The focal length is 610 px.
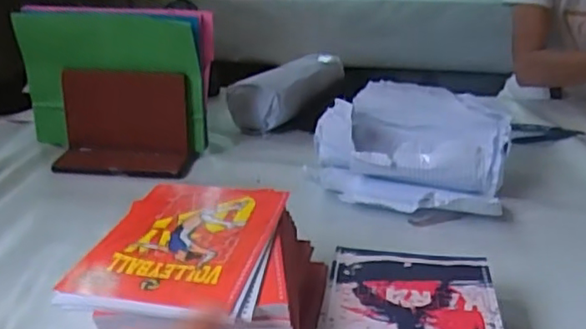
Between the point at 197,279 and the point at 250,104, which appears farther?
the point at 250,104

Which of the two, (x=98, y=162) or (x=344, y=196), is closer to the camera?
(x=344, y=196)

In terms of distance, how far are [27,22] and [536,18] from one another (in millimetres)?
908

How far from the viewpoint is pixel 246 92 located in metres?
1.030

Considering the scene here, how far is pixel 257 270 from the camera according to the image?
0.500 m

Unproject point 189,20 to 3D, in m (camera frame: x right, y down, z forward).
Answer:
(-0.149, -0.206, 0.881)

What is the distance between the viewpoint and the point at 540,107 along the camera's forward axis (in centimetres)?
117.9

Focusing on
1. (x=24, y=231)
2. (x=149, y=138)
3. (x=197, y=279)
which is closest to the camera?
(x=197, y=279)

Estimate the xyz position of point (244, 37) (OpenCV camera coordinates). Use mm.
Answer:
(-180, -468, 2260)

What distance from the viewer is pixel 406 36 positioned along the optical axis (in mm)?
2423

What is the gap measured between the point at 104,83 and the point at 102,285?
524 mm

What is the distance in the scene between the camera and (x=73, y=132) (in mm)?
966

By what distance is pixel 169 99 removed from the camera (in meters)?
0.935

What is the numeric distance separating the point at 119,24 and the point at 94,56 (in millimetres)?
67

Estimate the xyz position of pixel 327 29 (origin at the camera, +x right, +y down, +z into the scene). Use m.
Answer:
(0.134, -0.521, 2.374)

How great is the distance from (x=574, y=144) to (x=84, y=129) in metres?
0.797

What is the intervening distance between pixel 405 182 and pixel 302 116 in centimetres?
34.3

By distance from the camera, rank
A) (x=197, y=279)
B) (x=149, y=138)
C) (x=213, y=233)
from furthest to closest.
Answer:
(x=149, y=138) > (x=213, y=233) > (x=197, y=279)

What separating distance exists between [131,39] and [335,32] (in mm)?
1572

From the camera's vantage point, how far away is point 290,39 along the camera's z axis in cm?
233.1

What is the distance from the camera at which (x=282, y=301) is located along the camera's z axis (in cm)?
47.2

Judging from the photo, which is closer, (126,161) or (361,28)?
(126,161)

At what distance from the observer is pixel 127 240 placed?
1.794 feet
